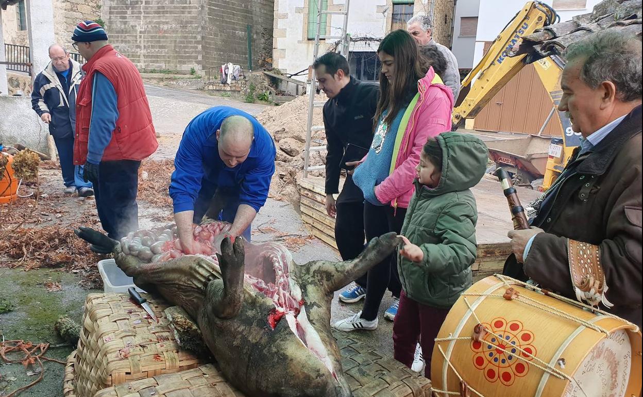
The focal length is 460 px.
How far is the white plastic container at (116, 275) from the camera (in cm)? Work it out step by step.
Opposite edges: (106, 259), (139, 292)
True size ≈ 36.9 cm
Size in the image = √((139 - 106)² + (292 - 259)²) = 47 px
Distance = focal length · true size / size in the image = 460 · 36.9 / 47 = 361.1 cm
